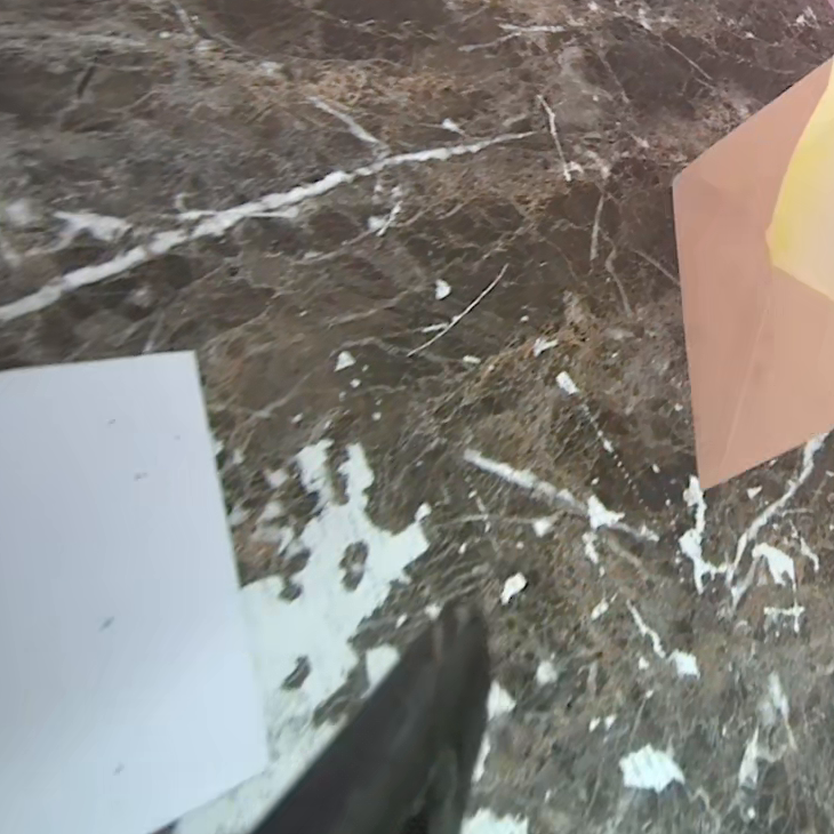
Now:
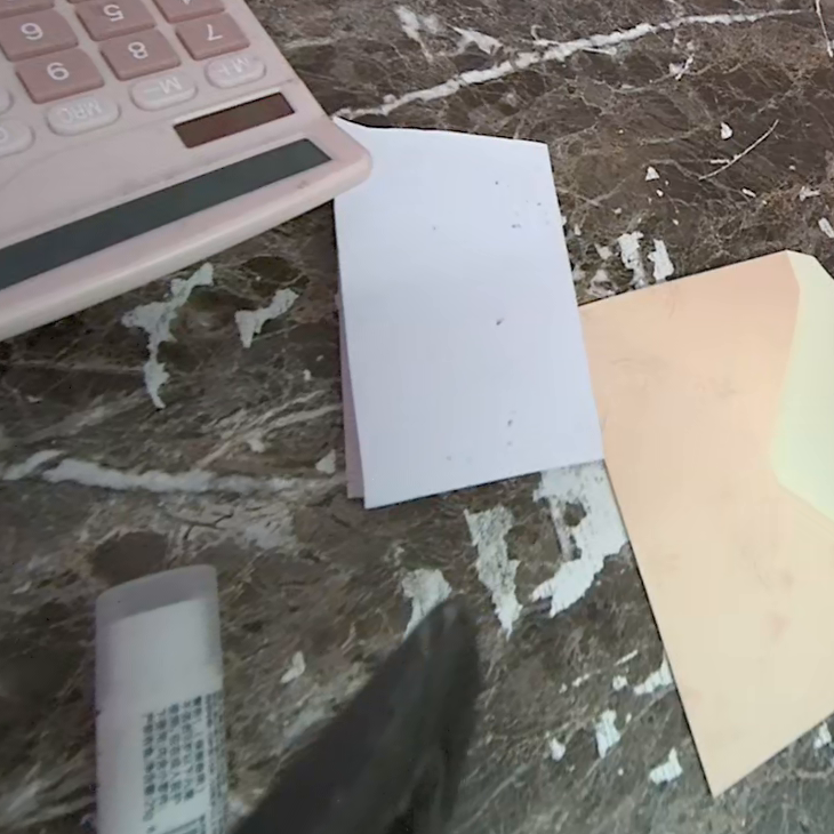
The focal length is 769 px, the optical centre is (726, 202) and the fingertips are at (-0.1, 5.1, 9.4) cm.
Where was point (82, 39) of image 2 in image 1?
out of view
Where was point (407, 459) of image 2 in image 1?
out of view
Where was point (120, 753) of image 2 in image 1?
out of view
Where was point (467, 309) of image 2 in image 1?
[52, 616]
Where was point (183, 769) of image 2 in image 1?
out of view
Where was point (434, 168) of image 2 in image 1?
[6, 424]
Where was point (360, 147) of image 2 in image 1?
out of view
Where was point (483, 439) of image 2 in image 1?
[72, 809]
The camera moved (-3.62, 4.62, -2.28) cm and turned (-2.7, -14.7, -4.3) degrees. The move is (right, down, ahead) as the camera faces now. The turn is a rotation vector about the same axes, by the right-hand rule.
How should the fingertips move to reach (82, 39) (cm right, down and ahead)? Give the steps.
In image 1: out of view, so can't triangulate
Depth ≈ 24.2 cm
Right of the camera ≈ -20.3 cm
Down from the camera ≈ -4.8 cm
From the fingertips = (right, down, depth) − fingertips = (-20.3, -4.8, 24.2) − (-0.1, 5.1, 9.4) = (-20.2, -9.9, 14.8) cm
Would closing now pinch that exact spot? no
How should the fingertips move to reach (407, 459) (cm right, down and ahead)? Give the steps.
In image 1: out of view, so can't triangulate
Depth ≈ 23.6 cm
Right of the camera ≈ -9.8 cm
Down from the camera ≈ 7.4 cm
From the fingertips = (right, down, depth) − fingertips = (-9.8, 7.4, 23.6) − (-0.1, 5.1, 9.4) = (-9.7, 2.3, 14.2) cm
Would closing now pinch that exact spot? no
